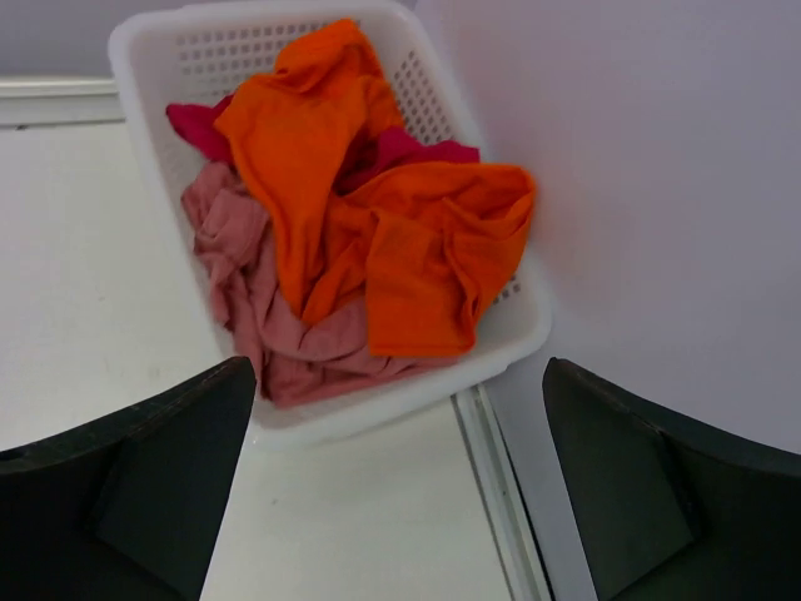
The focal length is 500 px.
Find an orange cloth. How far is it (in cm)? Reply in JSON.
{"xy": [427, 241], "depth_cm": 37.8}
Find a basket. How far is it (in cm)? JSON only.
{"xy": [190, 53], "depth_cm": 38.9}
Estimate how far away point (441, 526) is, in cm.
42.3
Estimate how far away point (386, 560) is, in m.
0.402
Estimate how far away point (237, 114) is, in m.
0.371
